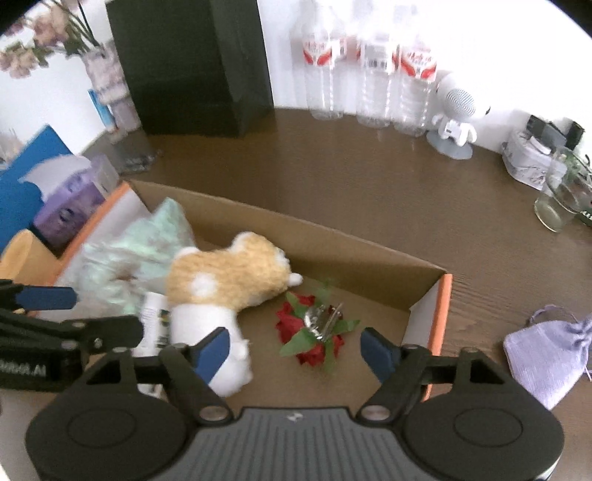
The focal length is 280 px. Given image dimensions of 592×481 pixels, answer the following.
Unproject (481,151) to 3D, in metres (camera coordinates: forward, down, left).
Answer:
(0.367, -0.202, -0.323)

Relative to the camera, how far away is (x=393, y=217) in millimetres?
296

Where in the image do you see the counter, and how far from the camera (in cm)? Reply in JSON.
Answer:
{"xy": [370, 185], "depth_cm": 32.6}

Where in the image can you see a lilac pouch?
(544, 355)

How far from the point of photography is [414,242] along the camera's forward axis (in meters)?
0.275

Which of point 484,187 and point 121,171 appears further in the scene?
point 121,171

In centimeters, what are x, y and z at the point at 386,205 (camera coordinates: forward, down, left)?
(30.7, -7.3, -10.7)

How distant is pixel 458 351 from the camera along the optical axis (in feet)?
0.684

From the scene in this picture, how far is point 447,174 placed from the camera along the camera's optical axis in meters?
0.335

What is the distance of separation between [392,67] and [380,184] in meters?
0.189

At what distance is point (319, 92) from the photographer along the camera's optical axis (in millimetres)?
385

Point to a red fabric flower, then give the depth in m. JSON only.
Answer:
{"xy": [315, 333], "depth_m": 0.193}

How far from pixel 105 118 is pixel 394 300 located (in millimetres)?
762

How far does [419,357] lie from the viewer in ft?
0.272

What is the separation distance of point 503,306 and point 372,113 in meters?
0.351

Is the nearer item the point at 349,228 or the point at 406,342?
the point at 406,342

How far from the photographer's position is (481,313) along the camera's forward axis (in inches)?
8.85

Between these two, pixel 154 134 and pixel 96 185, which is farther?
pixel 154 134

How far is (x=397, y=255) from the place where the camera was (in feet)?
0.605

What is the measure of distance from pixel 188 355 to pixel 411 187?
1.063 feet
